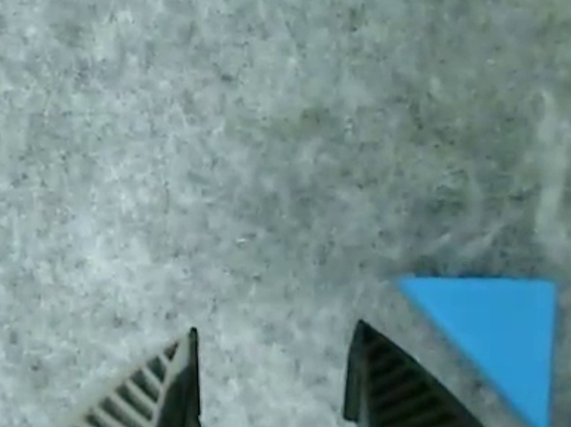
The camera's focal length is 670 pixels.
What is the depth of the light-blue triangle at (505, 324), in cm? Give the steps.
Actual size: about 2.2 cm
Edge pixels: (471, 357), (549, 283)
Size in pixels = sqrt((549 - 471)^2 + (357 - 283)^2) = 108 px
Distance = focal length * actual size / size in pixels = 670 * 2.2 / 108 = 13.6 cm
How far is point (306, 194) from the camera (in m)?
0.14
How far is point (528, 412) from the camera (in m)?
0.14
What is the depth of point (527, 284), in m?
0.14
